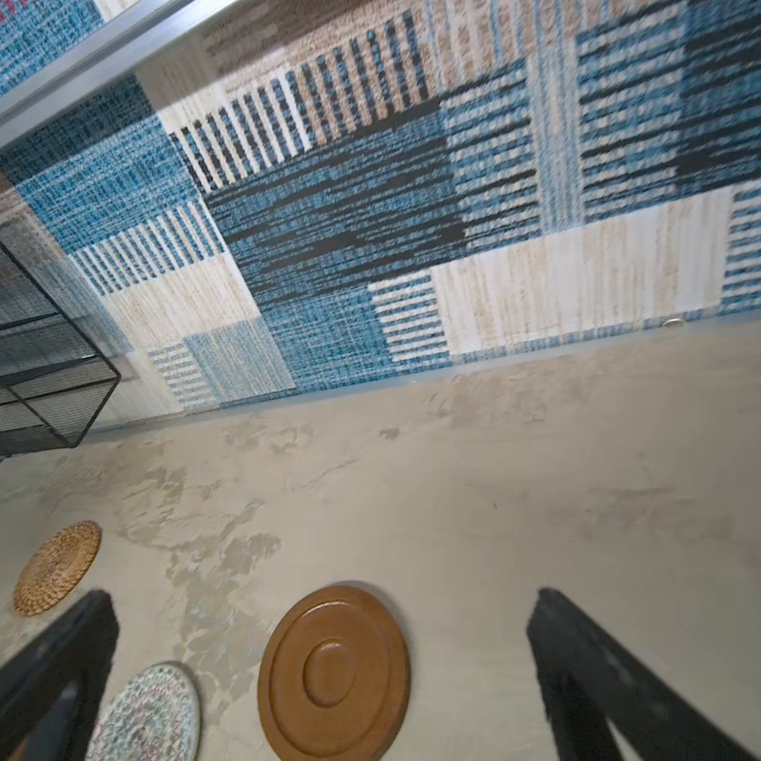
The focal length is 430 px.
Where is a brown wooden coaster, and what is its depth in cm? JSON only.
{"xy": [337, 667], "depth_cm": 30.1}
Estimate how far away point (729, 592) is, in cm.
25.4
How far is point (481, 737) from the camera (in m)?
0.250
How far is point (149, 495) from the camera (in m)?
0.540
